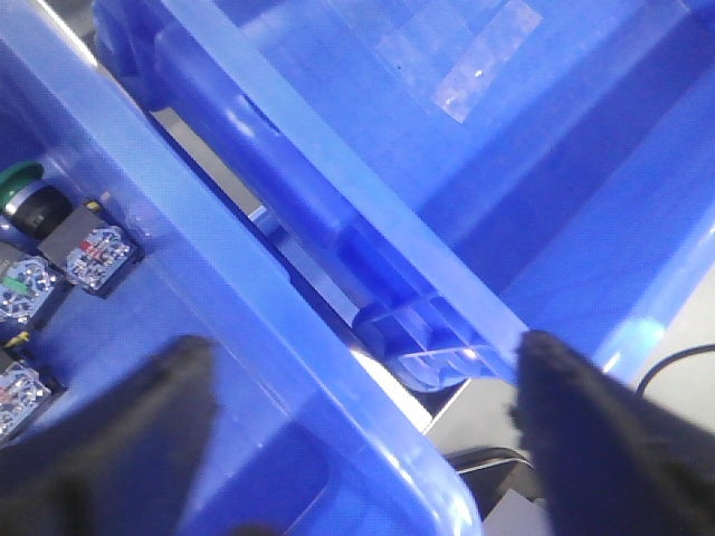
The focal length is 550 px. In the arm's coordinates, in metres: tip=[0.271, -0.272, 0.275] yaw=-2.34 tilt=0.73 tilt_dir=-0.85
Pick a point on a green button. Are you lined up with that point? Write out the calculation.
Green button: at (22, 184)
Spot straight below the gripper: (321, 433)
Error right in the image ≈ -0.170 m
Error up in the image ≈ 0.127 m
Image right, in the arm's axes = (cos(yaw), sin(yaw)) = (cos(-2.34), sin(-2.34)) = (-0.696, -0.718)
Image up, in the arm's axes = (-sin(yaw), cos(yaw)) = (0.718, -0.696)
Move = error right * image right + error up * image up = -0.170 * (-0.696, -0.718) + 0.127 * (0.718, -0.696) = (0.210, 0.034) m
Target = tip + move = (0.271, -0.272) + (0.210, 0.034) = (0.481, -0.238) m
Length of the move = sqrt(0.210^2 + 0.034^2) = 0.213 m
Lined up (within 0.02 m)? 0.213 >= 0.02, so no
